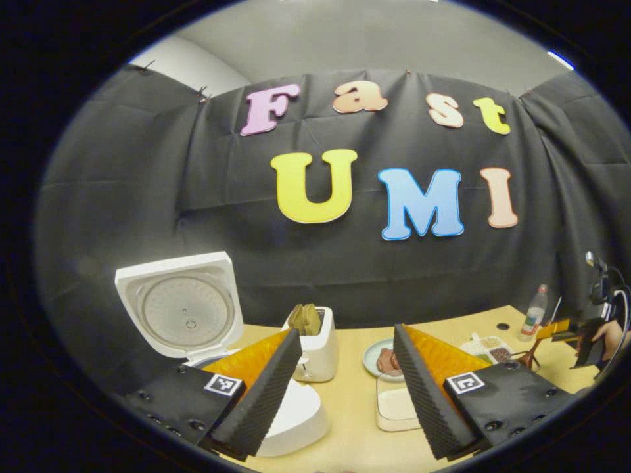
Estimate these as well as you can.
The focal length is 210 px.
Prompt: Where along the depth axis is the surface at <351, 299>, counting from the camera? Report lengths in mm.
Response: Depth: 844 mm.

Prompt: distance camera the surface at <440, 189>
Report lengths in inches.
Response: Close to 28.1 in.

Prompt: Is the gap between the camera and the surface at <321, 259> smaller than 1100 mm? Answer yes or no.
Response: yes

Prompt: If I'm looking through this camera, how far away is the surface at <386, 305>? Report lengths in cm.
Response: Around 81.9 cm.

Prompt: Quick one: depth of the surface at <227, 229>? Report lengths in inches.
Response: It's 34.9 in away.

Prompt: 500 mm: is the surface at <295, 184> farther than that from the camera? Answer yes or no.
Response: yes

